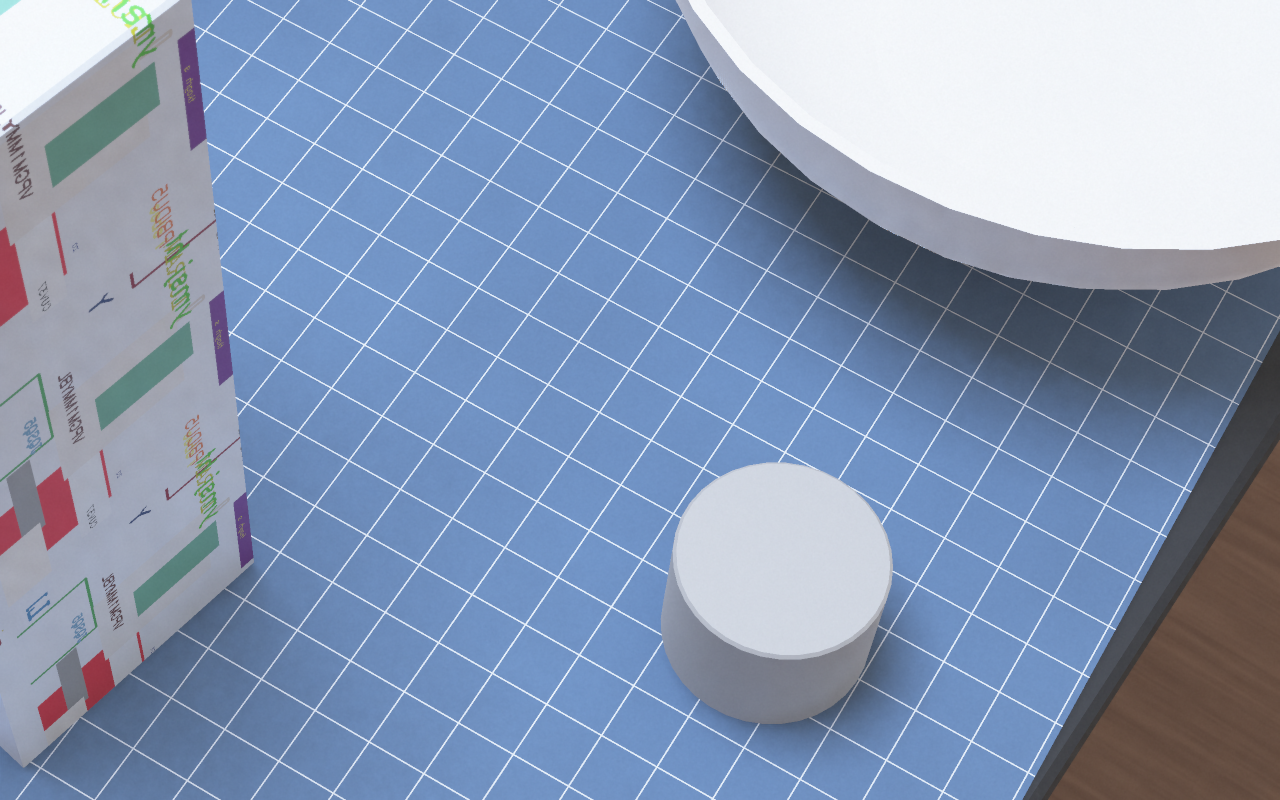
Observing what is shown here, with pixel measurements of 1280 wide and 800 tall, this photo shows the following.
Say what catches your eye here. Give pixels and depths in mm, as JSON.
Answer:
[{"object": "cylinder", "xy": [774, 592], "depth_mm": 509}]

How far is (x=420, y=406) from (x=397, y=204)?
0.164 ft

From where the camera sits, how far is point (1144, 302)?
1.917ft

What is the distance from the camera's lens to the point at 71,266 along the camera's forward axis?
0.408 meters

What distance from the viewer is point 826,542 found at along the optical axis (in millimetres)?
515

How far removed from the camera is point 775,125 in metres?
0.530

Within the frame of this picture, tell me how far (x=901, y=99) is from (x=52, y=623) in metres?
0.227

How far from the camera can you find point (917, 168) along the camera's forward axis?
1.937ft

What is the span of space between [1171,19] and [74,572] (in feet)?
0.937

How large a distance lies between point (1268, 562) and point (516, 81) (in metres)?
0.821

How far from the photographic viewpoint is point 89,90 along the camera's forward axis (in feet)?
1.251

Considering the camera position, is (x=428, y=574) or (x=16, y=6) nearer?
(x=16, y=6)

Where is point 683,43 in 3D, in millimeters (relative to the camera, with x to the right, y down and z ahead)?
(10, -80, 611)

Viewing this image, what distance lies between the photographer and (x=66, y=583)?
0.476 m

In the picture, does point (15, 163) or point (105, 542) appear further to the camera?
point (105, 542)

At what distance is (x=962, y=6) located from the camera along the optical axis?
61.7 centimetres

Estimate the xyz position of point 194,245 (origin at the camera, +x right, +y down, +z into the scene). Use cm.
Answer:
(-7.1, -2.5, 43.5)

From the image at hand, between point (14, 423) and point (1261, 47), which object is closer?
point (14, 423)
